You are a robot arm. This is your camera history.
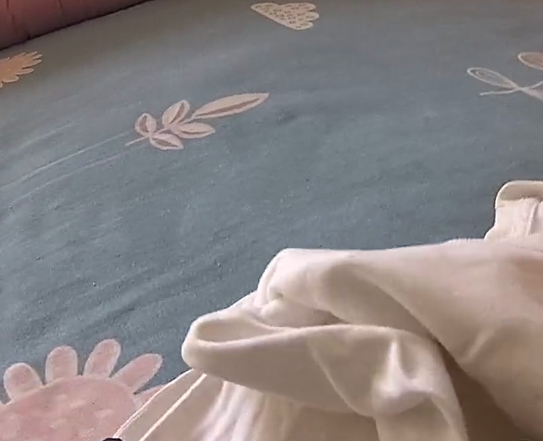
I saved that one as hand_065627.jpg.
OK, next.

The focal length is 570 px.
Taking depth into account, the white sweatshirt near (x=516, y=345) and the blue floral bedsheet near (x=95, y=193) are 33.5 centimetres apart.
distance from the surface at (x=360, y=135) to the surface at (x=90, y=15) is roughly 59.1 centimetres
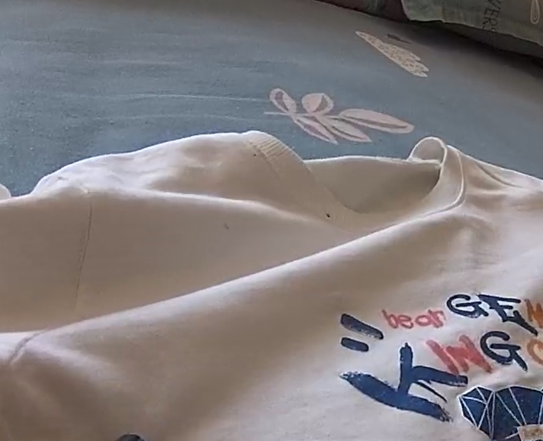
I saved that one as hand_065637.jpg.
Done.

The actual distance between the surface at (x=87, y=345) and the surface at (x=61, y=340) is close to 0.8 centimetres.
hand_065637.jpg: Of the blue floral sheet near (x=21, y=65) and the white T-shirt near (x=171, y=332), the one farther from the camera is the blue floral sheet.
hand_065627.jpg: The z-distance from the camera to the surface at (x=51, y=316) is 30.9 centimetres.
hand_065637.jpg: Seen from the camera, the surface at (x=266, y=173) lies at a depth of 26.6 centimetres.
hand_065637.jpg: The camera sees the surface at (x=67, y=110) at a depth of 31.2 centimetres.
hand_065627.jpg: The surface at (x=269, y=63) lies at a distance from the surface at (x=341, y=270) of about 42.5 centimetres.
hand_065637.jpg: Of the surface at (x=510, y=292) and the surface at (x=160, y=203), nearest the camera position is the surface at (x=160, y=203).
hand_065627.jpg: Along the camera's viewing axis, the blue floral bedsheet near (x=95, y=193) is 40.6 centimetres out.
